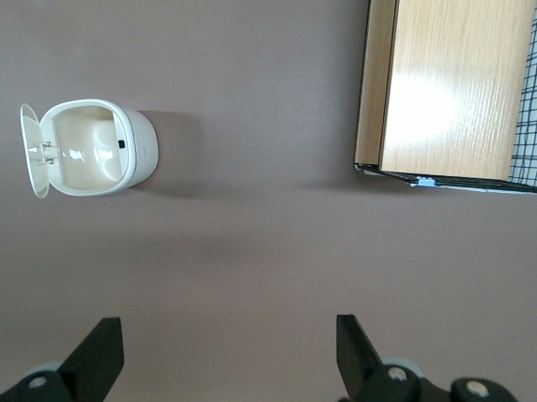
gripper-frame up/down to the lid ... Up by 0.09 metres
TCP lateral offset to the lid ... Left by 0.27 metres
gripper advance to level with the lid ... 0.31 metres
